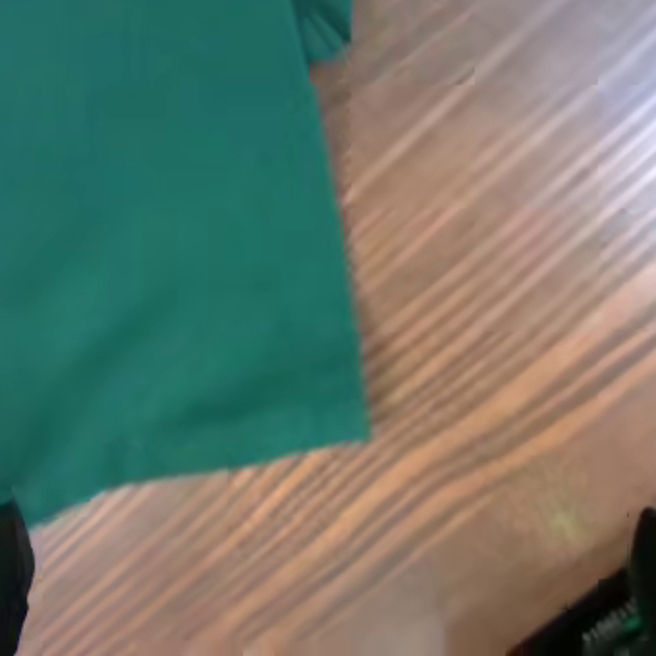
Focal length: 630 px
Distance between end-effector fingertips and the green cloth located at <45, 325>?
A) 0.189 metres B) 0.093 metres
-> A
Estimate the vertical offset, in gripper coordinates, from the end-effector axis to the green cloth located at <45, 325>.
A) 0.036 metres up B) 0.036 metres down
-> B
